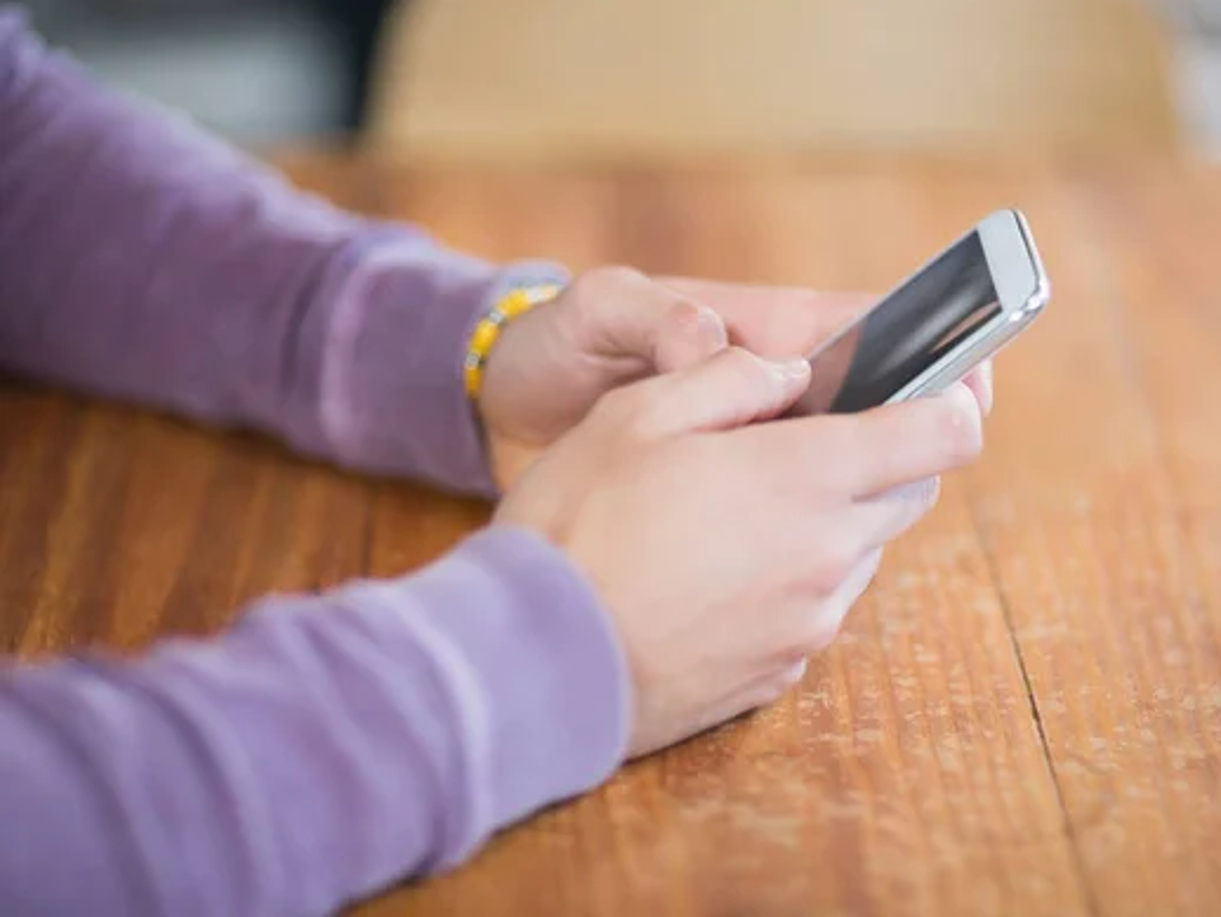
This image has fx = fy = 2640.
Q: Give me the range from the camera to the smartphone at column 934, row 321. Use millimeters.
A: 907 millimeters, roughly.
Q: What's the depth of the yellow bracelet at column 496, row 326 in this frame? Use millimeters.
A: The yellow bracelet at column 496, row 326 sits about 1016 millimeters away.
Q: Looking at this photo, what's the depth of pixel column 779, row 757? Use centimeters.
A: Estimated at 88.5 centimeters.
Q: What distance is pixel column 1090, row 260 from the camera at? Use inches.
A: Close to 48.1 inches.
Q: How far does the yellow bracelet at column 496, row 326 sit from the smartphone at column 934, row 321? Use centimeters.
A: Best guess: 19.3 centimeters.
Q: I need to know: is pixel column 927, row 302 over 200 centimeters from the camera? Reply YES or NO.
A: NO
